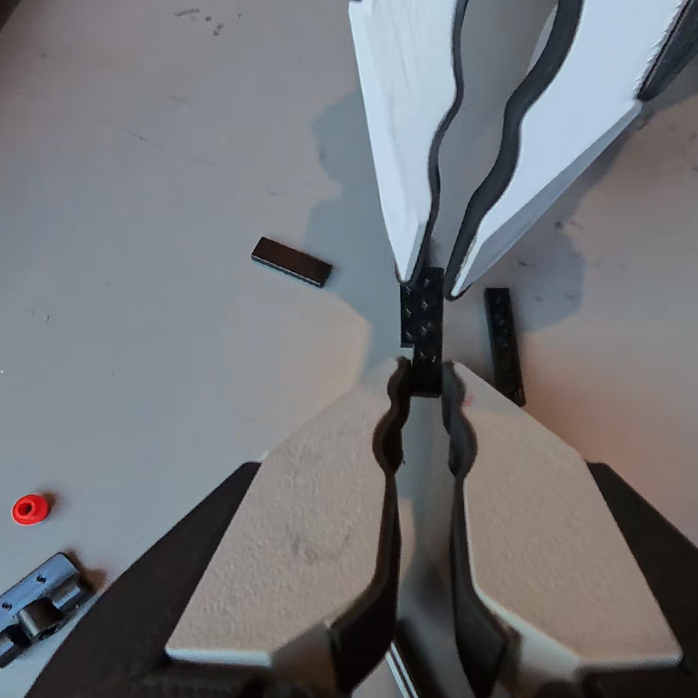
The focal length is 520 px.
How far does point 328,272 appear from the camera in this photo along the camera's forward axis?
0.174 m

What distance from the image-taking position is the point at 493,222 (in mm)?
128

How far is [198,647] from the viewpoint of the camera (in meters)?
0.064

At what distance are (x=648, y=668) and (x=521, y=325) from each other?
0.126 m

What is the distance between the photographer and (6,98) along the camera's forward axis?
0.202 metres

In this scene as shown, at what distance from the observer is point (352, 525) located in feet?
0.263

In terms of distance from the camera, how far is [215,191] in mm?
189

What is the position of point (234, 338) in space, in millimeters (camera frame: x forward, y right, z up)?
(168, -33, 2)

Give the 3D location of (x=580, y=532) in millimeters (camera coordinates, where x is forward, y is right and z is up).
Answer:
(73, 36, -29)

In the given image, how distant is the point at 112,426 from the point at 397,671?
10.4 cm

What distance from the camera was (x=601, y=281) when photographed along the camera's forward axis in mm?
175

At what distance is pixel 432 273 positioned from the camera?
153 mm

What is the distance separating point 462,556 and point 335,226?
133 millimetres

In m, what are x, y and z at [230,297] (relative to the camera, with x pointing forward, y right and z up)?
(0.173, -0.035, 0.015)

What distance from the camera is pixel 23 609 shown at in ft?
0.436
